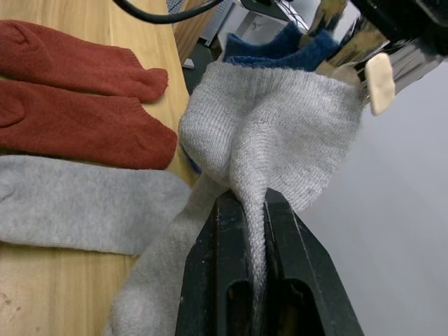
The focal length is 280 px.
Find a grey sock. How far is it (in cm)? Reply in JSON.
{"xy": [61, 203], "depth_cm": 21.6}
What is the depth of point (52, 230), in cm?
20.3
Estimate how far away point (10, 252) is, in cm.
19.5
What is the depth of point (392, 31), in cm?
10.6
